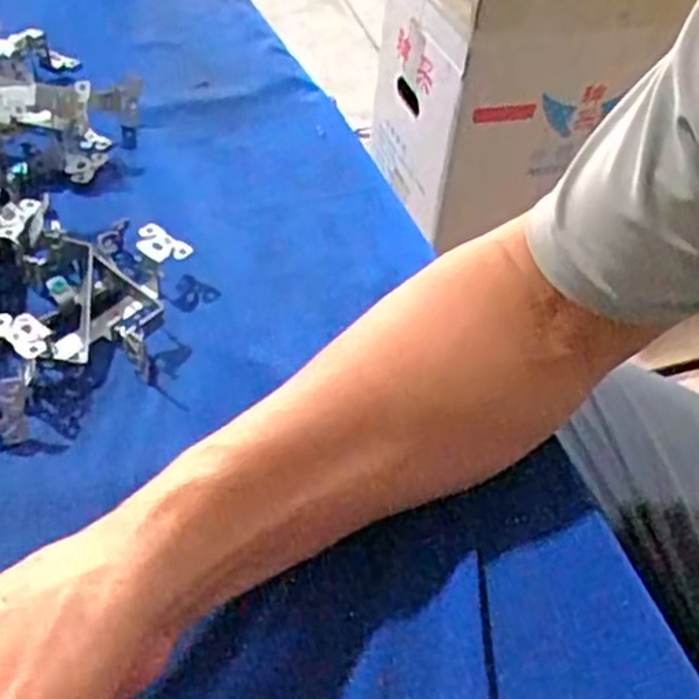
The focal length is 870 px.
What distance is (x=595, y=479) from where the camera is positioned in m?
0.53

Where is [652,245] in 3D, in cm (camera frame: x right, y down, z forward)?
(11.9, -4.1, 34.5)

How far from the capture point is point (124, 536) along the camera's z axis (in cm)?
29.6

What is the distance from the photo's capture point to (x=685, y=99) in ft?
1.03

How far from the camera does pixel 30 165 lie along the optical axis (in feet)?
1.68

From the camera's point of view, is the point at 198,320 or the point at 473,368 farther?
the point at 198,320

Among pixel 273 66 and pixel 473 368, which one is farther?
pixel 273 66

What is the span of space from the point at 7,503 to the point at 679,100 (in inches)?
12.64

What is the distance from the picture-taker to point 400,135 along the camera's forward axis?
1292mm

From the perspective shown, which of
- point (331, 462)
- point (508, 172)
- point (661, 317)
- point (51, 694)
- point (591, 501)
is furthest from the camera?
point (508, 172)

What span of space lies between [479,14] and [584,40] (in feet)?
0.52

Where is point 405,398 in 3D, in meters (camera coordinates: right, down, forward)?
(0.023, 0.020, 0.361)

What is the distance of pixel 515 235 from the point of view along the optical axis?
409 mm

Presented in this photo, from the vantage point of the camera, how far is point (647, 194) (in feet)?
1.11

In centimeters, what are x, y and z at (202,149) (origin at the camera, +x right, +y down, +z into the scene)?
(-9.6, -13.2, 56.2)

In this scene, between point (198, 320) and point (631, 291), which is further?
point (198, 320)

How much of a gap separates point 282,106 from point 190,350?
240 millimetres

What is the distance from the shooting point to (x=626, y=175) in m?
0.34

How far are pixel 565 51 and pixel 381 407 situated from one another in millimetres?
857

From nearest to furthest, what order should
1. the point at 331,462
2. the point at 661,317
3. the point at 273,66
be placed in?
1. the point at 331,462
2. the point at 661,317
3. the point at 273,66

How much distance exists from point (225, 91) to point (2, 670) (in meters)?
0.45

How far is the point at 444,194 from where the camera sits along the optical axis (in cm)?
118.1

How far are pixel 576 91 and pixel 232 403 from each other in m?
0.86
